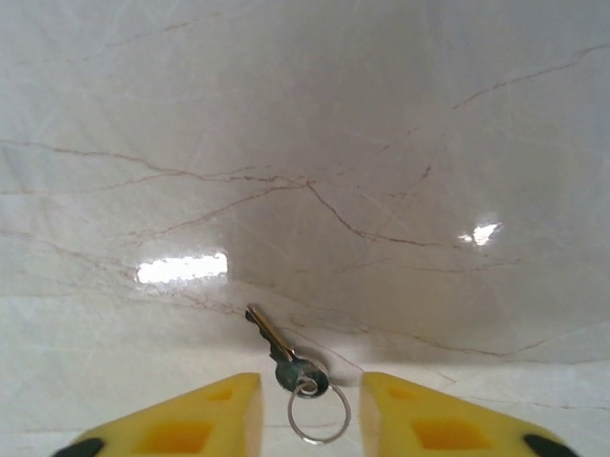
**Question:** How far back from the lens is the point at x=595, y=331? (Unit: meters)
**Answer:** Roughly 0.093 meters.

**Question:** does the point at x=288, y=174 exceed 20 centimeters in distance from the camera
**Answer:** no

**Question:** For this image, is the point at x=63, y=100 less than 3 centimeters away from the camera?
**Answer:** no

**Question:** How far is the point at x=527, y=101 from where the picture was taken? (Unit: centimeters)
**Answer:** The camera is 7.5 centimeters from the point at x=527, y=101.

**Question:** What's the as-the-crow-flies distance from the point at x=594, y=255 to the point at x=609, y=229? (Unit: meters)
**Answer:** Around 0.006 meters, point to point.

